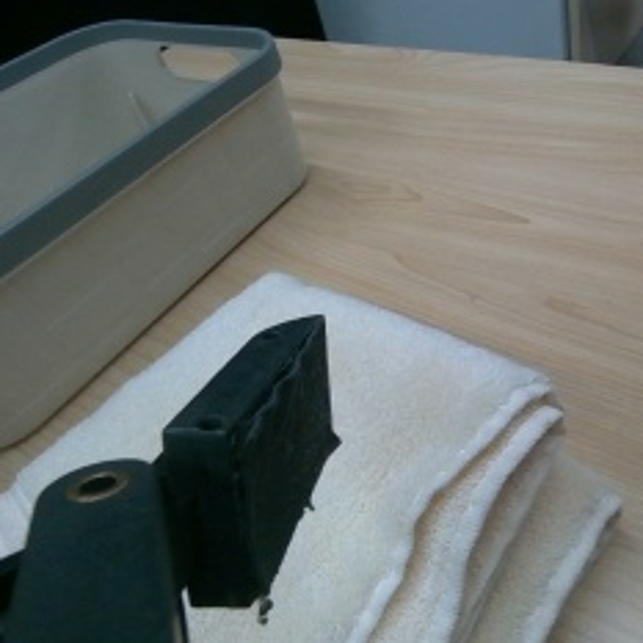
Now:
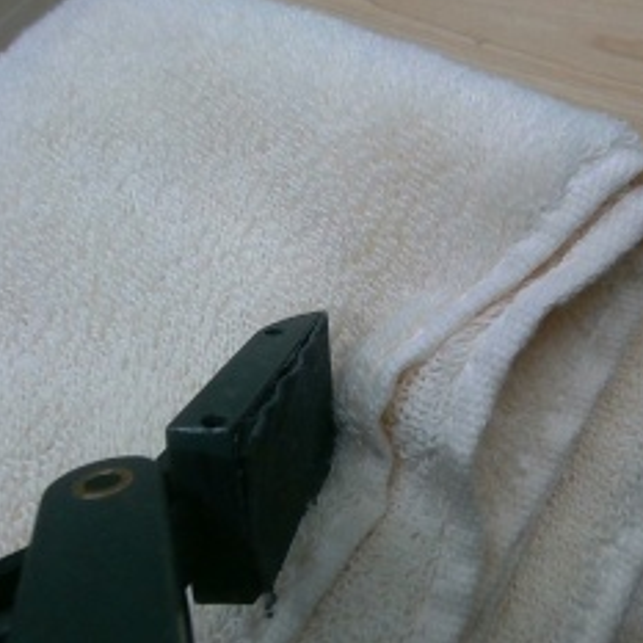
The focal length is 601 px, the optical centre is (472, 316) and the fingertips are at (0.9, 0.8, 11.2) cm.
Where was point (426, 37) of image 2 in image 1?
[438, 296]
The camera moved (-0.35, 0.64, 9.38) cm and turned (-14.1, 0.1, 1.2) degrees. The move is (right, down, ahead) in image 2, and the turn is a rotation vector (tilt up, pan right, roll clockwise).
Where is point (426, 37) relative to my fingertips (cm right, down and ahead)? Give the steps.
Same point in image 1: (438, 296)
Lens distortion: small
Corrected for the turn = (438, 296) rotated by (14.1, -0.1, -1.2) degrees = (434, 144)
Disparity in y = 144 - 37 = 107 px
Pixels from centre = 144 - 316 = -172 px
Depth = (focal length · move down - pixels from centre · move ahead) / disparity = (601 · 0.64 - (-172) · 9.38) / 107 = (384.64 - (-1613.36)) / 107 = 1998 / 107 = 18.7 cm
Right of the camera = (x - centre x) · depth / focal length = (426 - 472) · 18.7 / 601 = -1.4 cm
Down from the camera = (y - centre y) · depth / focal length = (37 - 316) · 18.7 / 601 = -8.7 cm
Offset = (right, down, depth) - fingertips = (-1.4, -8.7, 18.7) - (0.9, 0.8, 11.2) = (-2.3, -9.5, 7.5) cm
Between the fingers? no
